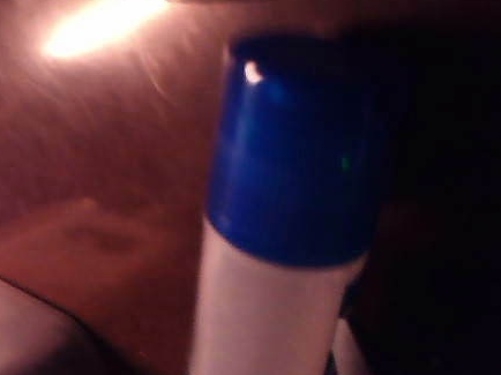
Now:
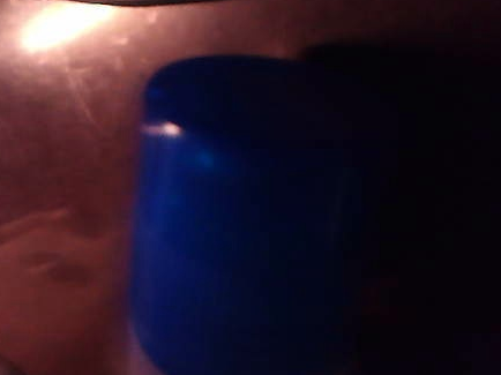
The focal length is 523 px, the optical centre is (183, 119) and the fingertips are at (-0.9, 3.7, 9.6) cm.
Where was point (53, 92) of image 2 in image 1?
[129, 73]
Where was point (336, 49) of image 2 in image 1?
[366, 31]
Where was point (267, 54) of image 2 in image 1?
[311, 36]
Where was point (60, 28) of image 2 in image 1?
[141, 20]
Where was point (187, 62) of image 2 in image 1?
[254, 40]
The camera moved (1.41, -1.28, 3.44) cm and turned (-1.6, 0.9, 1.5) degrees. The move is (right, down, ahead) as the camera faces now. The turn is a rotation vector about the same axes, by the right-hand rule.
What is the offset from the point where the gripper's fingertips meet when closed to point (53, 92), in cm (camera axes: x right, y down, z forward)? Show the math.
Same point in image 1: (129, 73)
Lens distortion: small
With the camera's turn undone = (129, 73) rotated by (1.6, -0.9, -1.5) degrees = (119, 60)
Shift in x = 119 - 53 = 66 px
Pixels from centre = 119 - 183 = -64 px
Depth = (focal length * move right - pixels from centre * move ahead) / shift = (523 * 1.41 - (-64) * 3.44) / 66 = (737.43 - (-220.16)) / 66 = 957.59 / 66 = 14.5 cm
Right of the camera = (x - centre x) * depth / focal length = (53 - 183) * 14.5 / 523 = -3.6 cm
Down from the camera = (y - centre y) * depth / focal length = (92 - 119) * 14.5 / 523 = -0.7 cm
Offset = (right, down, depth) - fingertips = (-3.6, -0.7, 14.5) - (-0.9, 3.7, 9.6) = (-2.7, -4.4, 4.9) cm
Would the fingertips close on that exact spot? no
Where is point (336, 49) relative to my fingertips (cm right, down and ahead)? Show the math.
Same point in image 1: (366, 31)
Lens distortion: small
With the camera's turn undone = (366, 31) rotated by (1.6, -0.9, -1.5) degrees = (355, 12)
Shift in y = 12 - 49 = -37 px
Pixels from centre = 12 - 119 = -107 px
Depth = (focal length * move down - pixels from centre * move ahead) / shift = (523 * (-1.28) - (-107) * 3.44) / (-37) = (-669.44 - (-368.08)) / (-37) = -301.36 / (-37) = 8.1 cm
Right of the camera = (x - centre x) * depth / focal length = (336 - 183) * 8.1 / 523 = 2.4 cm
Down from the camera = (y - centre y) * depth / focal length = (49 - 119) * 8.1 / 523 = -1.1 cm
Offset = (right, down, depth) - fingertips = (2.4, -1.1, 8.1) - (-0.9, 3.7, 9.6) = (3.3, -4.8, -1.5) cm
Would the fingertips close on that exact spot? no
